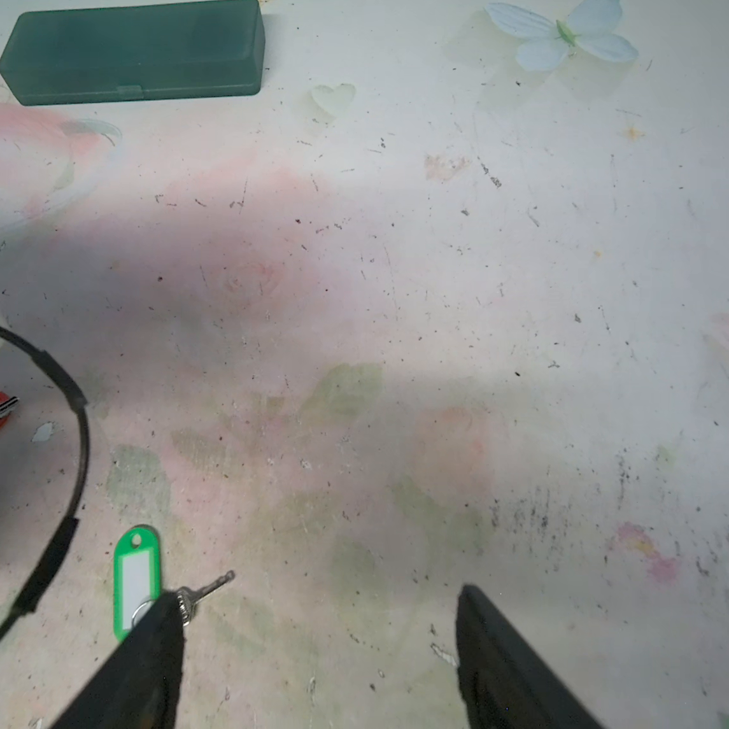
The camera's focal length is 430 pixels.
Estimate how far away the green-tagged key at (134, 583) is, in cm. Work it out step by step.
Physical span ≈ 2.3 cm
Edges: (114, 583), (161, 583)
Span in the image = 161 − 114 = 47 px
Distance from the camera = focal length × physical span ÷ span in the image = 430 × 2.3 ÷ 47 = 21.0 cm
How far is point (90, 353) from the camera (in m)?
0.256
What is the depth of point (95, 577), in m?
0.209
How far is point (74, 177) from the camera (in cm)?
31.2
